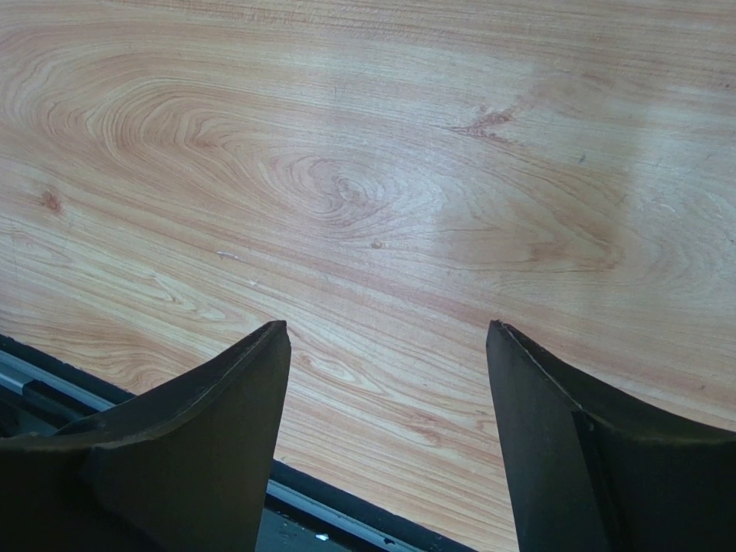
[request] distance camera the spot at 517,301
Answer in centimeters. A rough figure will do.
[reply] 20
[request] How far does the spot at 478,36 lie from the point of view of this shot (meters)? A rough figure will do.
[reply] 0.18
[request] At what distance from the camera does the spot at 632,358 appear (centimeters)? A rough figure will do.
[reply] 19
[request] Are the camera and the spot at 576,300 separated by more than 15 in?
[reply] no
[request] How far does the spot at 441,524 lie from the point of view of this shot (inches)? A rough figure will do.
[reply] 10
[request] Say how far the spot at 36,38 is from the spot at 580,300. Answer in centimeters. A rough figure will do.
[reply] 30
